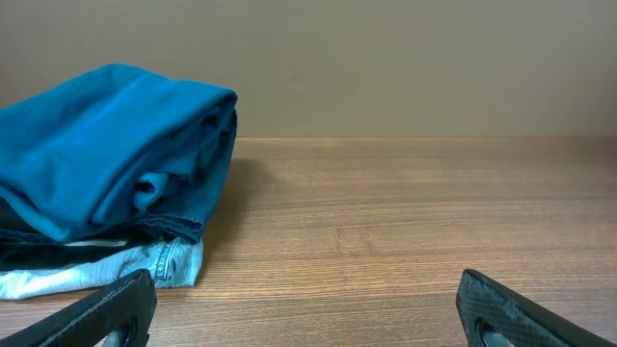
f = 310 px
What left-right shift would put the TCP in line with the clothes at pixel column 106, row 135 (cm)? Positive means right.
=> -19.9
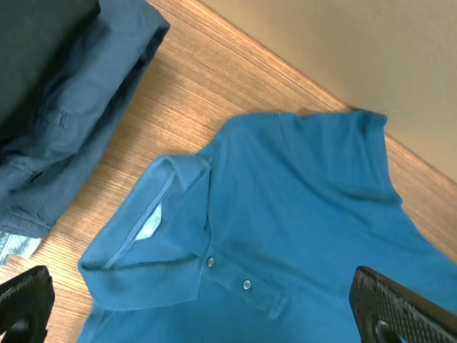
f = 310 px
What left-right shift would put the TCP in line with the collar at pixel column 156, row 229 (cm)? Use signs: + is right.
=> -5.5
